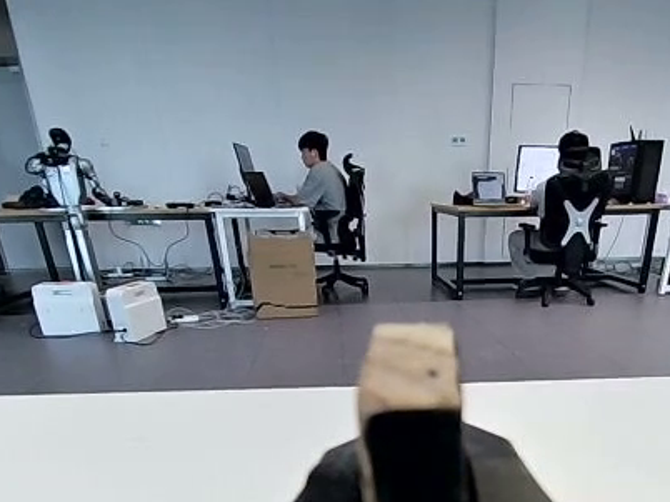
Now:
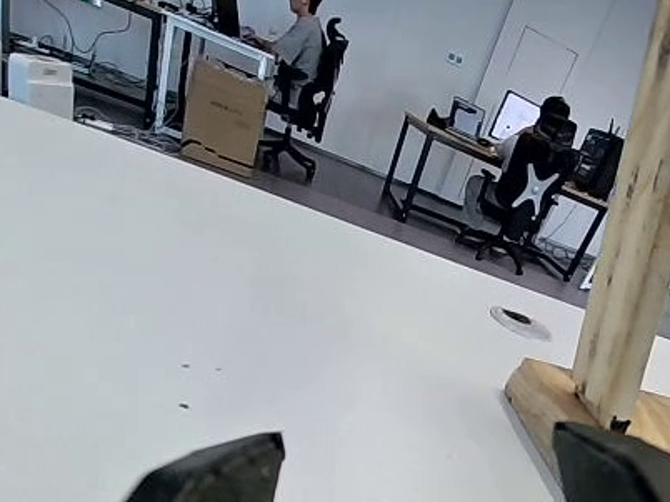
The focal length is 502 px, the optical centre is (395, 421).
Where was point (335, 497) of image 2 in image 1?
out of view
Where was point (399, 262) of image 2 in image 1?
[563, 410]
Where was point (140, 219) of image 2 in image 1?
out of view
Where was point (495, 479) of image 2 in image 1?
out of view
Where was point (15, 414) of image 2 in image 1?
out of view
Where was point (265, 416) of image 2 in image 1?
out of view
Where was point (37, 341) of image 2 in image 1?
out of view
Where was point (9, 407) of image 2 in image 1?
out of view
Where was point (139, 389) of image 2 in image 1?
out of view
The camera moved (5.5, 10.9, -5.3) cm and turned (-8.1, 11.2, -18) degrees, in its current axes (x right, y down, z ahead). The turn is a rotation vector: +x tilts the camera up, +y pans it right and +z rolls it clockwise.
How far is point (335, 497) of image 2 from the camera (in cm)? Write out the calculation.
Match in image 1: out of view, so can't triangulate
Depth ~ 18.5 cm
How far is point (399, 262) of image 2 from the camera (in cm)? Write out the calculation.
Match in image 1: (563, 410)
Lens distortion: small
Without the rotation = (563, 410) rotated by (8.1, -11.2, 18) degrees = (468, 377)
Disparity in y = 377 - 262 = 115 px
Pixels from centre = 377 - 421 = -44 px
Depth = (focal length * move down - pixels from centre * move ahead) / disparity = (502 * 10.9 - (-44) * (-5.3)) / 115 = (5471.8 - 233.2) / 115 = 5238.6 / 115 = 45.6 cm
